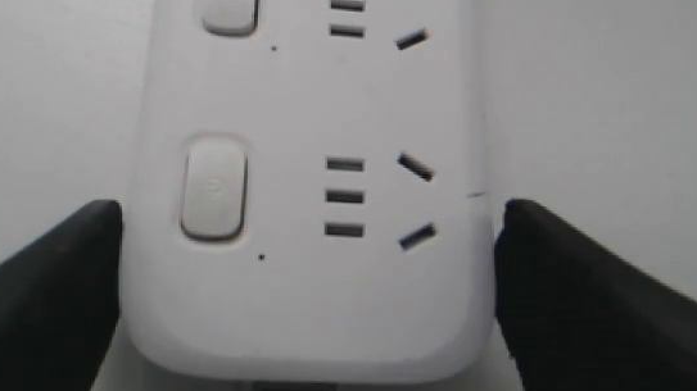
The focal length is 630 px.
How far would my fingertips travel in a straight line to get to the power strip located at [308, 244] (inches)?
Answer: 0.3
